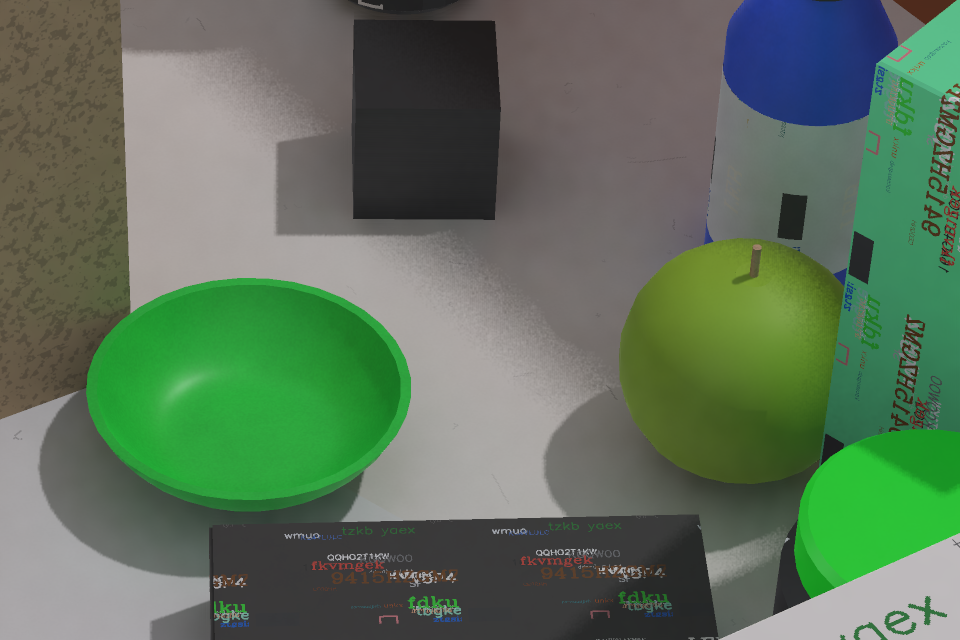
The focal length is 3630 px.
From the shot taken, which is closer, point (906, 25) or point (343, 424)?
point (343, 424)

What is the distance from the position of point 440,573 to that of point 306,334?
0.118 metres

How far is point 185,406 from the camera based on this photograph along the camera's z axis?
1.051 metres

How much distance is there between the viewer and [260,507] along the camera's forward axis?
1.002m

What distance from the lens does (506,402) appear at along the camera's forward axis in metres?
1.064

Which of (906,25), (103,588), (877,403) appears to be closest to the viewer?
(877,403)

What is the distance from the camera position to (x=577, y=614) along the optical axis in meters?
0.961

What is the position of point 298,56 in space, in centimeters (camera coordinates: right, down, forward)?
(-5.9, -8.6, 118.2)

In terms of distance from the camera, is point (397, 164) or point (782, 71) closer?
point (782, 71)

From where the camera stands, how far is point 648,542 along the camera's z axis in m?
0.982

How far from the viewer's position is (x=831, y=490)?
0.867m

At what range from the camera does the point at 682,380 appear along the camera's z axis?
1004 mm

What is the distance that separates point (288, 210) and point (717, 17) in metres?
0.174

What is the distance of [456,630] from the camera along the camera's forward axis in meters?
0.955

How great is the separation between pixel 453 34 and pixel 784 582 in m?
0.305

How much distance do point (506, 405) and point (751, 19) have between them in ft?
0.436

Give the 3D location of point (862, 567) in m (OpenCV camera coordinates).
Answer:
(0.089, 0.058, 0.848)
